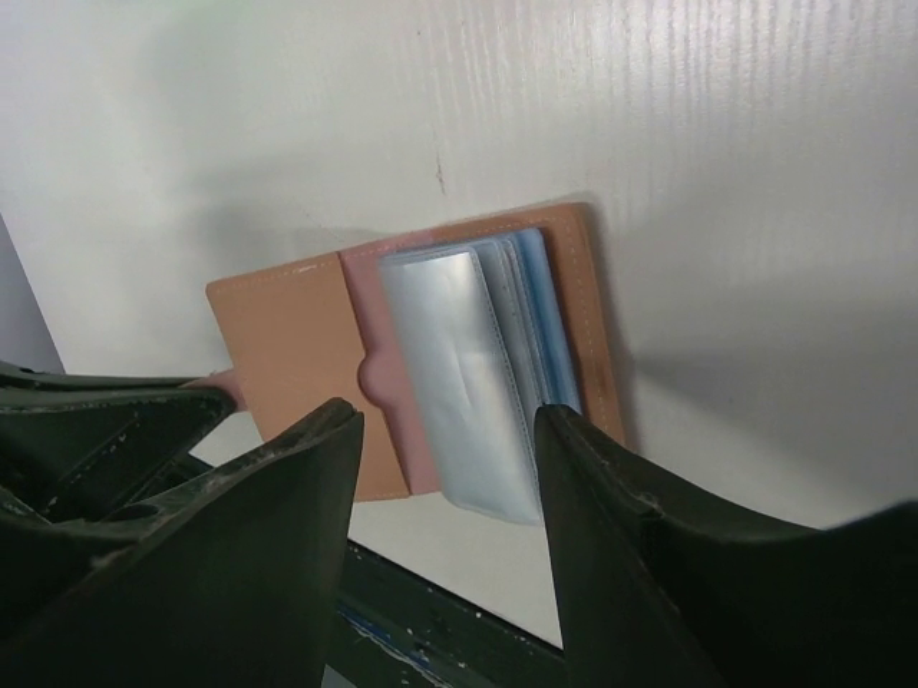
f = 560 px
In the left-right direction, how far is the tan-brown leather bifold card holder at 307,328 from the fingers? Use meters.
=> I'd say 0.055 m left.
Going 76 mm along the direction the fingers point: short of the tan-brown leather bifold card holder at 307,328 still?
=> No
